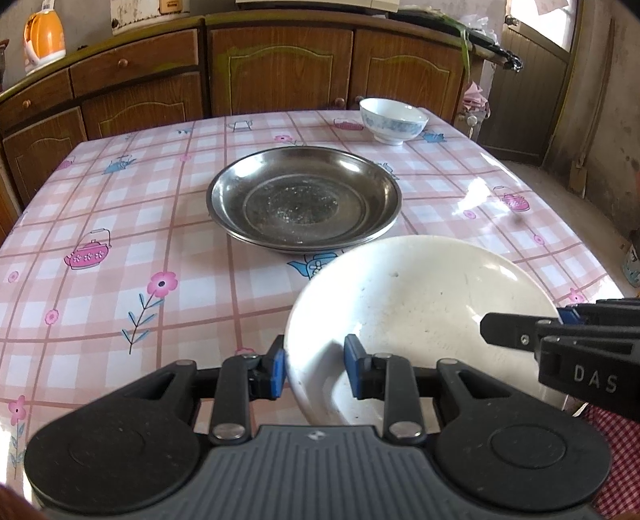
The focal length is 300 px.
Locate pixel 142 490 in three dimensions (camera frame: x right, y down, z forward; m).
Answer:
(-0.033, 0.042, 0.035)

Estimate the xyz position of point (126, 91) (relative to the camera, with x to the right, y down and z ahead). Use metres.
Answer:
(-0.516, -0.459, 0.581)

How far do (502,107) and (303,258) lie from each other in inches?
73.43

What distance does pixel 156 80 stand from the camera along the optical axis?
0.593 m

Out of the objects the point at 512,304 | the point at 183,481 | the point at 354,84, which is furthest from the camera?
the point at 354,84

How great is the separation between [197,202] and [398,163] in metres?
0.308

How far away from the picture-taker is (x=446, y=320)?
177 mm

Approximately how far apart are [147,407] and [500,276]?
186 mm

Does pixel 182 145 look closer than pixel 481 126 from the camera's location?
Yes

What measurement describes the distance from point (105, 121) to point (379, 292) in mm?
879

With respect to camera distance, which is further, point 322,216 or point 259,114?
point 259,114

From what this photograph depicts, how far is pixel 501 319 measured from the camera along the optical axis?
13.9 centimetres

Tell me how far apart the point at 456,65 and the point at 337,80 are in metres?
0.385

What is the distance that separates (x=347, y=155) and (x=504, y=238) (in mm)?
234

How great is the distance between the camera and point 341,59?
66.9cm

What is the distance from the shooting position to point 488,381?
0.245 ft

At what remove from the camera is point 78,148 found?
0.479 meters

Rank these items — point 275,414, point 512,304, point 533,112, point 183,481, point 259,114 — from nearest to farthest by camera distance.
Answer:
1. point 183,481
2. point 512,304
3. point 275,414
4. point 259,114
5. point 533,112

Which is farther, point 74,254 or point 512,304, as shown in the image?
point 74,254

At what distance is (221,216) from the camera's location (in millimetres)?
276

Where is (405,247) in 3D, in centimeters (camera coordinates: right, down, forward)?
(5.3, -0.8, 18.2)

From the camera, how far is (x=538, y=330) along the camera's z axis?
0.364 ft

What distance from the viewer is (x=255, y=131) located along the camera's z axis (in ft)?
1.667
